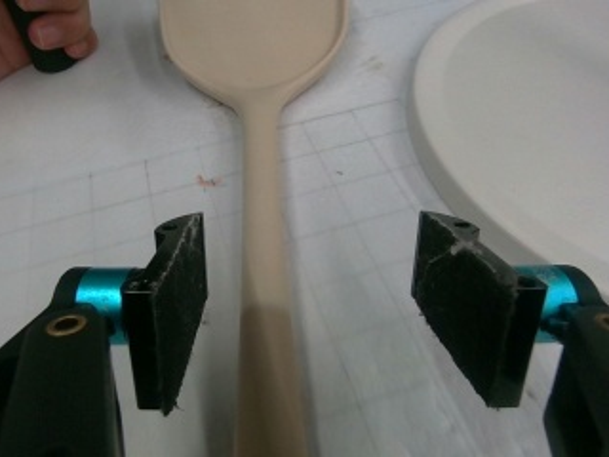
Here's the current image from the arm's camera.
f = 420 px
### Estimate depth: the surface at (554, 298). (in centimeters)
~7.5 cm

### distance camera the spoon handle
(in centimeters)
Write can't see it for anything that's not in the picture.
~13.2 cm

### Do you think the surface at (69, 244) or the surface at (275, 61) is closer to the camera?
the surface at (69, 244)

